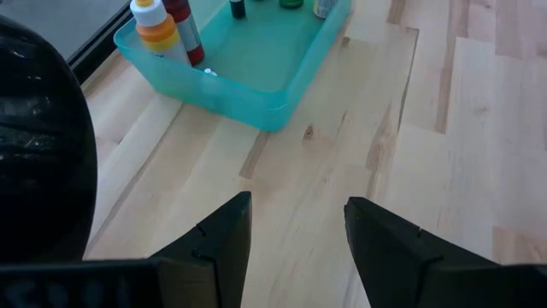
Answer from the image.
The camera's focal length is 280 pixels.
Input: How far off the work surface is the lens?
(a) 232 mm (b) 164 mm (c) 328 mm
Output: a
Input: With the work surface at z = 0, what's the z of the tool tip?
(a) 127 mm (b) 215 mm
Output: a
